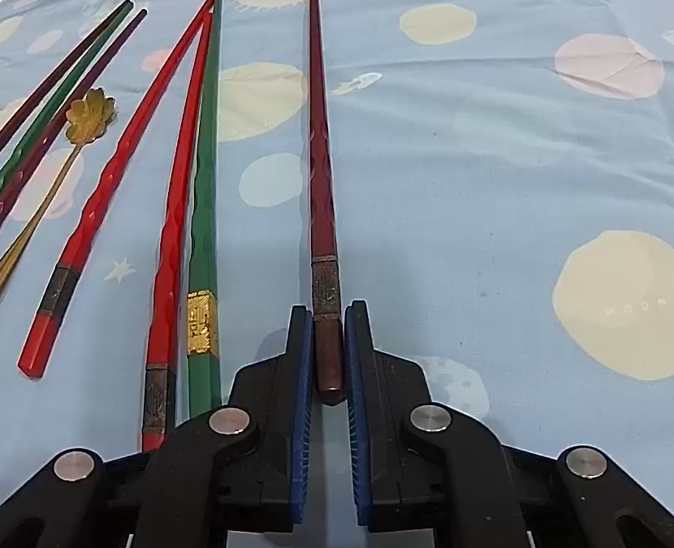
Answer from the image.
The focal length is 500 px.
Q1. What depth would a depth sensor at the camera report for the tablecloth at column 611, row 107?
A) 525 mm
B) 158 mm
C) 288 mm
A1. B) 158 mm

Q2. What depth would a depth sensor at the camera report for the spot at pixel column 496, row 387?
A) 117 mm
B) 38 mm
C) 80 mm
D) 55 mm
A2. A) 117 mm

Q3. How far back from the lens is the spot at pixel column 327, row 315?
A) 83 mm
B) 338 mm
C) 133 mm
D) 212 mm
A3. C) 133 mm

Q4. depth check: the spot at pixel column 590, row 212 vs the spot at pixel column 500, row 35, which is farther
A) the spot at pixel column 590, row 212
B) the spot at pixel column 500, row 35
A4. B) the spot at pixel column 500, row 35

Q5. What distance is the spot at pixel column 613, row 292 from the camera at?
A) 123 mm
B) 190 mm
A5. A) 123 mm

Q6. Roughly how much farther back than the spot at pixel column 327, row 162 is the spot at pixel column 420, row 24?
A) 40 mm
B) 59 mm
A6. A) 40 mm

